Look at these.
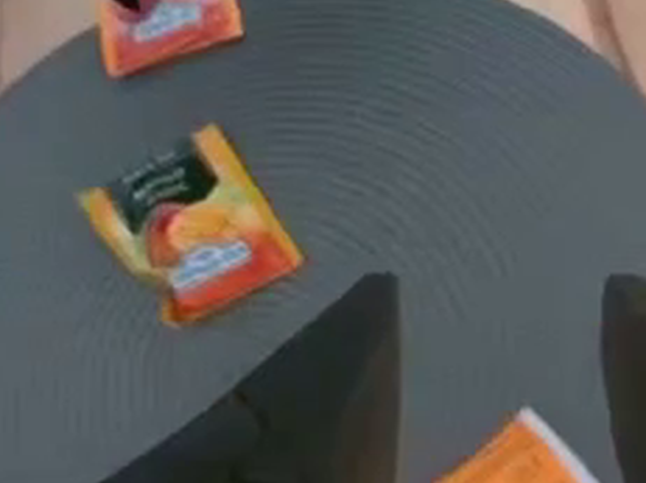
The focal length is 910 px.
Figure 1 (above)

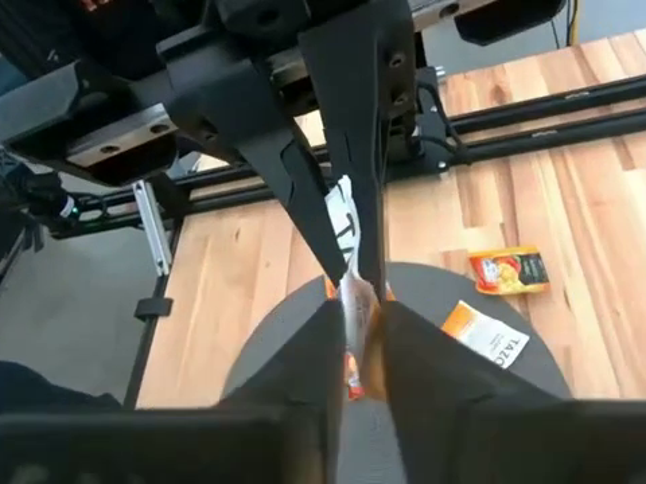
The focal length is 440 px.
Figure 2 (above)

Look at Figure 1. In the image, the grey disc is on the right.
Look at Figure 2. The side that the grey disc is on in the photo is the right.
